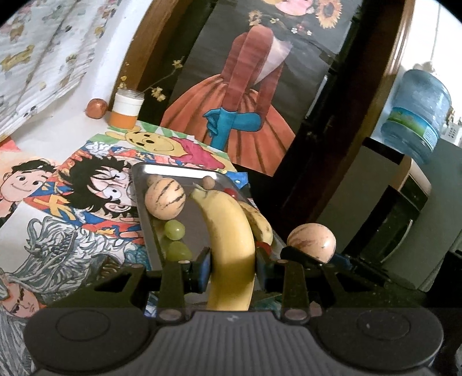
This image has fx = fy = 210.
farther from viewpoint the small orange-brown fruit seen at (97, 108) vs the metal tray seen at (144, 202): small orange-brown fruit
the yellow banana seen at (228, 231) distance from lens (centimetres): 13.2
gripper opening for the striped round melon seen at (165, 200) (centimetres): 5.2
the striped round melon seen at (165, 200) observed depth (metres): 0.254
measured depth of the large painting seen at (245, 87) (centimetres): 82.5
